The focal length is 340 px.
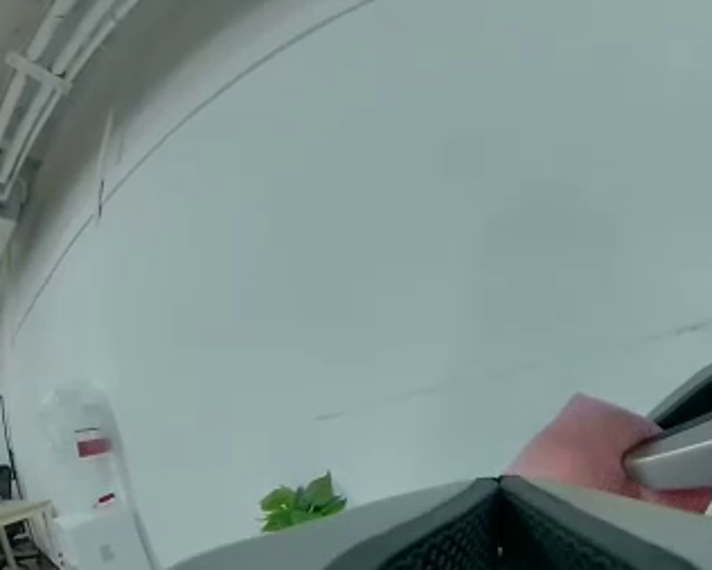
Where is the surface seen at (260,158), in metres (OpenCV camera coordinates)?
(-0.286, -0.358, 1.014)

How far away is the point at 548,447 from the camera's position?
15.8 centimetres

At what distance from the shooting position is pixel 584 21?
0.584 meters

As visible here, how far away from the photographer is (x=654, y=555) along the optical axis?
1.48 inches

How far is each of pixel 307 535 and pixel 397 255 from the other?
2.128 ft

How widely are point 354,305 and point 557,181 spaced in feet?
1.582

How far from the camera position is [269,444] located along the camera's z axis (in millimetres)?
812

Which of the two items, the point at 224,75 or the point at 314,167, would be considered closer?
the point at 314,167

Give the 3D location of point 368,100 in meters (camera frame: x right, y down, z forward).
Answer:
(0.008, -0.468, 0.845)

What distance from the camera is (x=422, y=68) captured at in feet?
2.568

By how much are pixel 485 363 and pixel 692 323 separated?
38.3 cm

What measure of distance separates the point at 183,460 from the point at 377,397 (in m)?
0.739

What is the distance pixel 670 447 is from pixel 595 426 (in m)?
0.045

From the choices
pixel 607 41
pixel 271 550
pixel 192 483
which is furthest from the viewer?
pixel 192 483

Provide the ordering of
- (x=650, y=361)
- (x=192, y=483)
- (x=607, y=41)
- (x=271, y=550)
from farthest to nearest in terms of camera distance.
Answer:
(x=192, y=483)
(x=607, y=41)
(x=650, y=361)
(x=271, y=550)

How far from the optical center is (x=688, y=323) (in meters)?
0.380

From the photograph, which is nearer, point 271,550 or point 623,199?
point 271,550

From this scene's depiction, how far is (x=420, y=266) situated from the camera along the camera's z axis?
0.673 meters

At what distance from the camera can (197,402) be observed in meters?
0.987

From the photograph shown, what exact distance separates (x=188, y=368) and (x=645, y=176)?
1249mm

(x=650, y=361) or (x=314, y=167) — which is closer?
(x=650, y=361)

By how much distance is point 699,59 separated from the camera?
0.424 meters

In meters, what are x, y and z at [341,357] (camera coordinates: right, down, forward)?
(-0.034, 0.151, 0.736)
